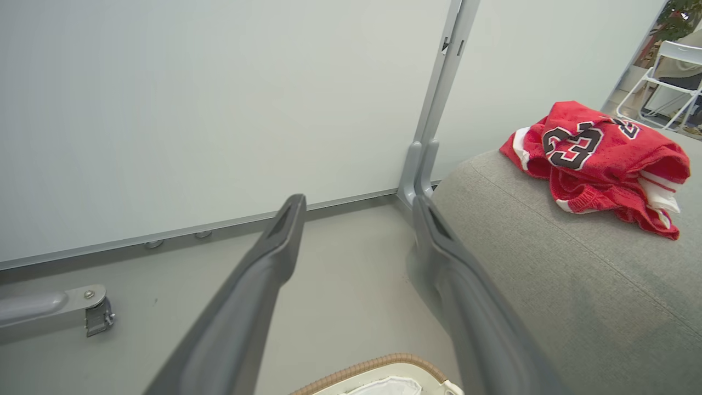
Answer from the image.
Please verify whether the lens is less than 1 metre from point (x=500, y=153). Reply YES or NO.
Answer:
YES
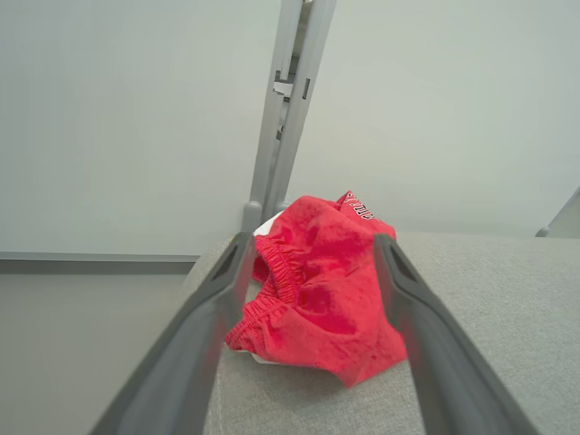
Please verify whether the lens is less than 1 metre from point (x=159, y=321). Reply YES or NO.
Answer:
YES
